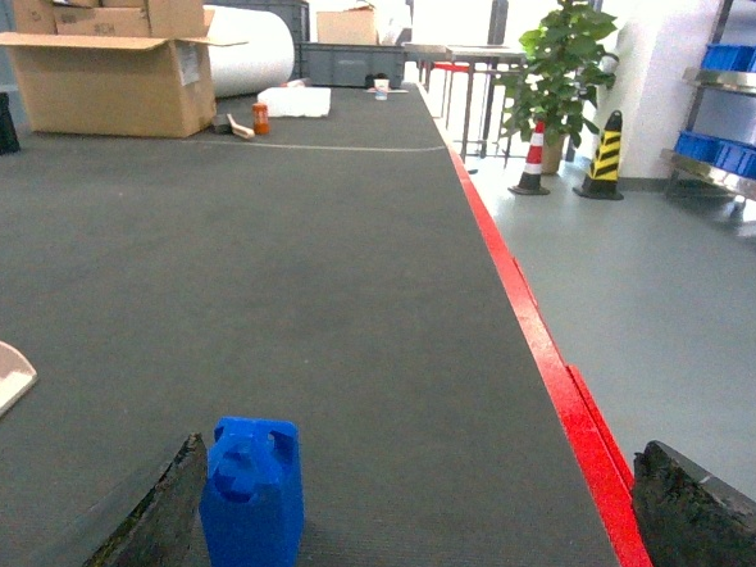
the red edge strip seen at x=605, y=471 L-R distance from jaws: Right 16.5 centimeters.
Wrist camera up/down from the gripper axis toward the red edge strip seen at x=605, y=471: Down.
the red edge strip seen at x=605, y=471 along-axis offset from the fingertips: 19.3 centimeters.
